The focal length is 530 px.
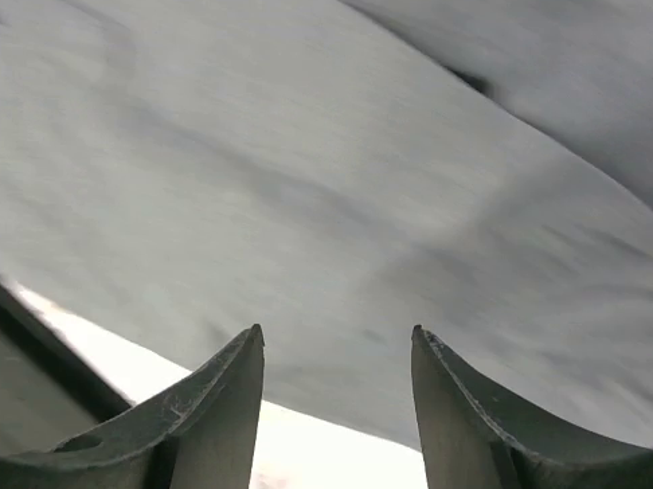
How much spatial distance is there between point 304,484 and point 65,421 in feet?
0.530

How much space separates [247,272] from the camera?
231 millimetres

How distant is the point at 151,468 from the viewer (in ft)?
0.206

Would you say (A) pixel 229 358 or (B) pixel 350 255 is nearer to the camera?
(A) pixel 229 358

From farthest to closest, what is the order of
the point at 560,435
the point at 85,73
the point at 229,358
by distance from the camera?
the point at 85,73 > the point at 229,358 > the point at 560,435

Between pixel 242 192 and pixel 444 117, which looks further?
pixel 242 192

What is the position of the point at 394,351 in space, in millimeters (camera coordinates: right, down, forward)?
(32, 50, 243)

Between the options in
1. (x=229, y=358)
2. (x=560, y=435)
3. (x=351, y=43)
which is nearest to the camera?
(x=560, y=435)

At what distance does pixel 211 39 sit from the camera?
0.630 feet

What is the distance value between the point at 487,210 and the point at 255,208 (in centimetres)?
9.1

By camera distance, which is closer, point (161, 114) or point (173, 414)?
point (173, 414)

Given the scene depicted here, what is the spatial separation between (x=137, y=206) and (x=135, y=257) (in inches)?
1.11

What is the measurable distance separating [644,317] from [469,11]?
0.134 metres

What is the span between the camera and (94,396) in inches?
12.68

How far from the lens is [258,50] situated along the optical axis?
19.2cm

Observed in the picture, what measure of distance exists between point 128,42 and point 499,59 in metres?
0.131

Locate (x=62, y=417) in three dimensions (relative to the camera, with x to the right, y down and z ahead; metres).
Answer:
(-0.170, 0.112, 0.337)

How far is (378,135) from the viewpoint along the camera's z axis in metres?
0.195

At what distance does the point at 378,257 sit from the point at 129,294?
12.9 centimetres

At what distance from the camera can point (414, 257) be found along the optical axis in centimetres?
22.0

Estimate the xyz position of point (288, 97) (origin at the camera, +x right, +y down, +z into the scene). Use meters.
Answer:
(-0.014, -0.054, 0.197)

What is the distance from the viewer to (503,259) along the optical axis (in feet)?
0.689

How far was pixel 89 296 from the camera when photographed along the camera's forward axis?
0.274 meters
